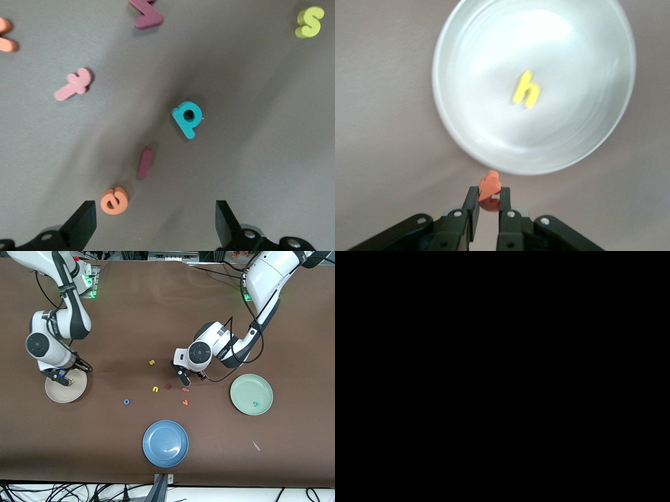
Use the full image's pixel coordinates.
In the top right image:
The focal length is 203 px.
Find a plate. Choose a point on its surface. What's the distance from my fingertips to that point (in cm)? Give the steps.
Where the fingertips would meet: at (490, 199), depth ≈ 16.4 cm
Plate: at (571, 57), depth ≈ 21.3 cm
Ahead = object depth − fingertip depth = 21.3 − 16.4 = 4.9 cm
Right of the fingertips ≈ 8.2 cm
Down from the fingertips ≈ -13.3 cm
Distance = √(ahead² + right² + down²) = √(4.9² + 8.2² + (-13.3)²) = 16.4 cm
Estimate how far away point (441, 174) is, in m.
0.24
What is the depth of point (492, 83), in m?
0.21
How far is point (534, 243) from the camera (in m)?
0.11
